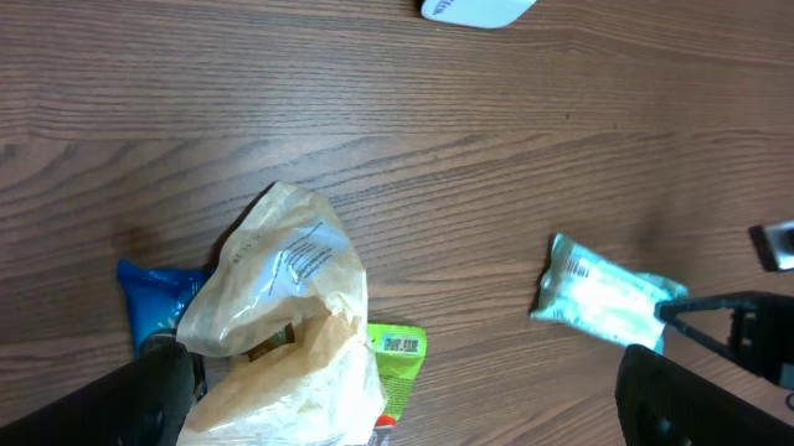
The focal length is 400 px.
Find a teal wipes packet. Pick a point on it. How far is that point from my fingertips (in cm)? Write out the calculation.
Where the fingertips would meet: pixel (394, 366), depth ≈ 9.5 cm
Teal wipes packet: pixel (599, 297), depth ≈ 37.9 cm
Forward = object depth - fingertip depth = 37.9 - 9.5 = 28.4 cm
Right of the fingertips ≈ 19.1 cm
Down from the fingertips ≈ 3.6 cm
Distance = sqrt(forward^2 + right^2 + down^2) = sqrt(28.4^2 + 19.1^2 + 3.6^2) = 34.4 cm
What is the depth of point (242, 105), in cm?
28.7
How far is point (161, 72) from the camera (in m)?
0.266
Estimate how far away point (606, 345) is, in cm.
44.3
